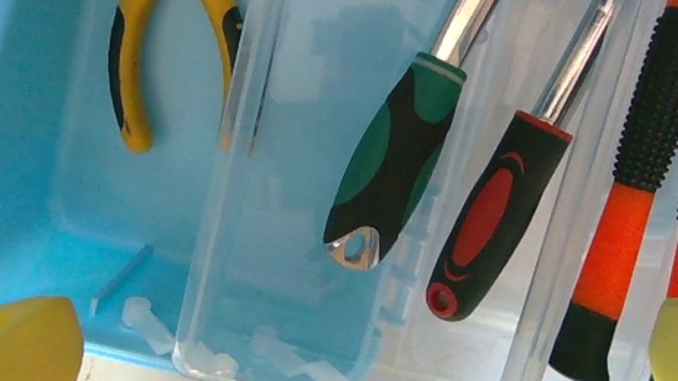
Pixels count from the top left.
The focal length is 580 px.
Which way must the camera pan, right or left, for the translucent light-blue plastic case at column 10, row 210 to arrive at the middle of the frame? left
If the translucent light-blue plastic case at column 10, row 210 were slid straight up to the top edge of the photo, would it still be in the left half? yes
